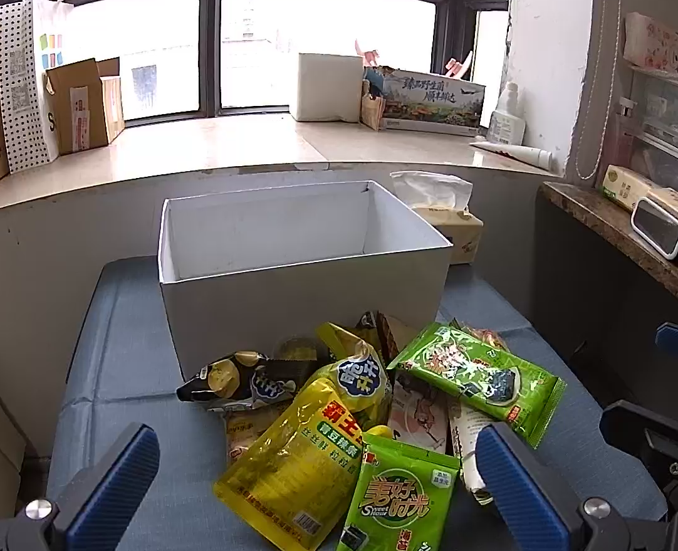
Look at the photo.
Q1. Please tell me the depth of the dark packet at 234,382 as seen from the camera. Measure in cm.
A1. 29.2

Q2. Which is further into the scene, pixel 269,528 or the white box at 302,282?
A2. white box at 302,282

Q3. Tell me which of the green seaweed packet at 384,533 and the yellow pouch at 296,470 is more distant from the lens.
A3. yellow pouch

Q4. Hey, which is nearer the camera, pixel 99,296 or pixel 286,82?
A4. pixel 99,296

